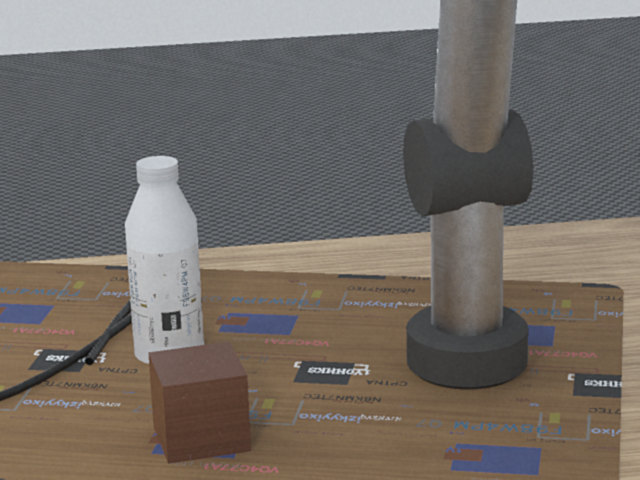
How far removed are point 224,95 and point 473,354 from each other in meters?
3.996

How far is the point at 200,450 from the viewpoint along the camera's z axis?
115.7 cm

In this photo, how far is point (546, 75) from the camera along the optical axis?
17.298 feet

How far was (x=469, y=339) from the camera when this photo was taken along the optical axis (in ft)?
4.072

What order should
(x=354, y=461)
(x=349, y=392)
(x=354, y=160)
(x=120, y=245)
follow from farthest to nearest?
(x=354, y=160) > (x=120, y=245) > (x=349, y=392) > (x=354, y=461)

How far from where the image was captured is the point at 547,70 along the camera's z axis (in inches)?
209.62

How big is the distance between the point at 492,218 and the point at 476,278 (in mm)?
45

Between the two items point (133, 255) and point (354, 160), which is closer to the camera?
point (133, 255)

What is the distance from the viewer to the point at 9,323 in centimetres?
138.1

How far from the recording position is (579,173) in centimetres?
441.8

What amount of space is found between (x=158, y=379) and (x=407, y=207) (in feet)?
10.143

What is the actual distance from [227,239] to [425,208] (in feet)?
9.376

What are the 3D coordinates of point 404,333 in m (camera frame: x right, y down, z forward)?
(0.065, 0.072, 1.340)

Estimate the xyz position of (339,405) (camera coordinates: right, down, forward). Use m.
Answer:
(0.014, 0.116, 1.228)

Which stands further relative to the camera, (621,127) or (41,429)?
(621,127)

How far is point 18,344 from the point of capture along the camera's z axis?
1342mm

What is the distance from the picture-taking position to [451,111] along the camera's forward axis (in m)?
1.183
